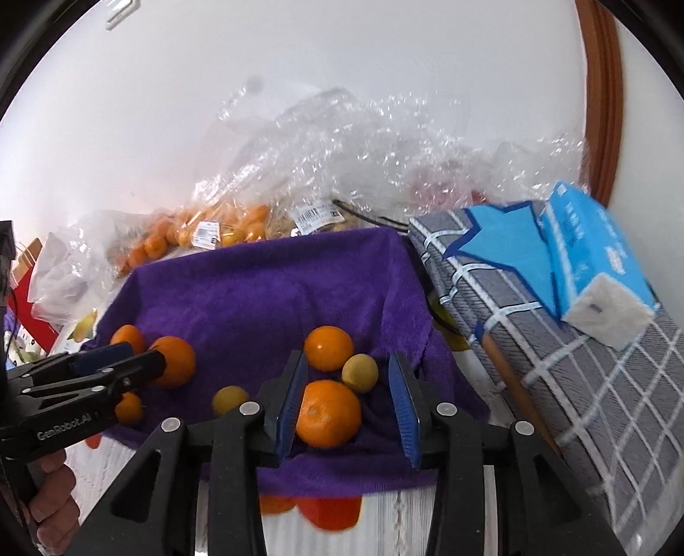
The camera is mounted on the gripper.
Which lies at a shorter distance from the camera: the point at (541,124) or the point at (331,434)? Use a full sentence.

Of the point at (331,434) and the point at (541,124), the one nearer the lens is the point at (331,434).

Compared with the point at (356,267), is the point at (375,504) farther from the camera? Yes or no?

No

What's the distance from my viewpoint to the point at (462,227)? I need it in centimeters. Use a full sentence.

The point at (462,227) lies at roughly 21.3 cm from the camera.

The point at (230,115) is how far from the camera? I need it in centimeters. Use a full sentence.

The estimated depth of the point at (230,115) from the camera is 32.2 cm.

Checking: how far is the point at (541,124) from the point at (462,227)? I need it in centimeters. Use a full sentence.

The Euclidean distance from the point at (541,124) to the point at (462,227) measures 31.0 cm.

